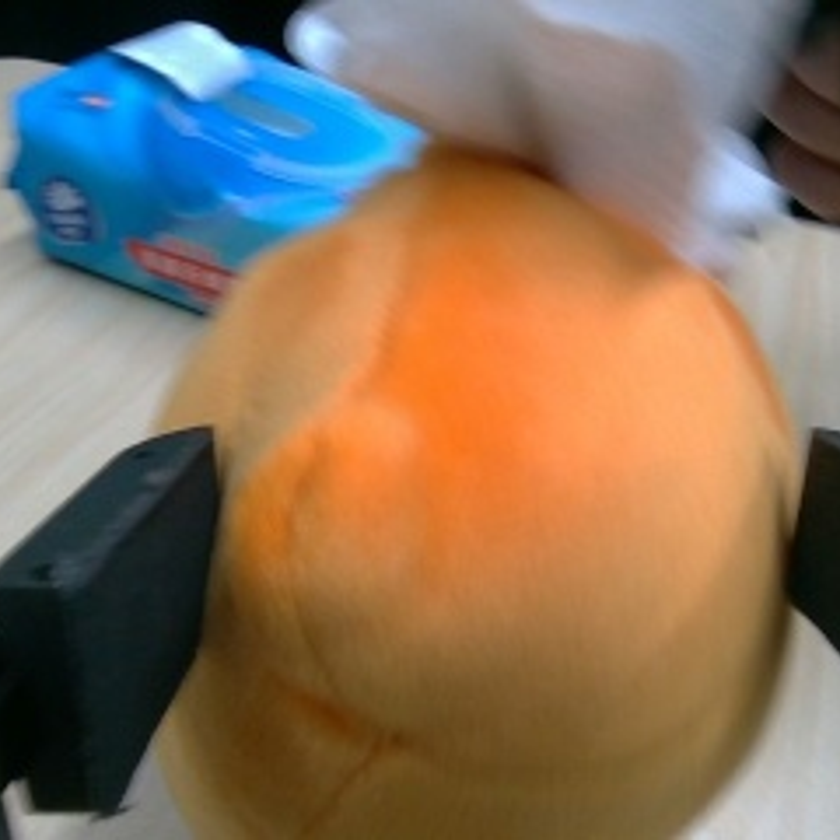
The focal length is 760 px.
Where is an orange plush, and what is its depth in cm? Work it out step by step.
Location: (481, 386)
Opposite edges: (224, 492), (794, 505)
Span in the image = sqrt((794 - 224)**2 + (505 - 492)**2) = 570 px
Physical span ~ 7.2 cm
Distance from the camera = focal length * physical span / span in the image = 760 * 7.2 / 570 = 9.6 cm
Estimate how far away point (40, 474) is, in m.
0.235
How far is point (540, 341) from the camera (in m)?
0.099
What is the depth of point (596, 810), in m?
0.084
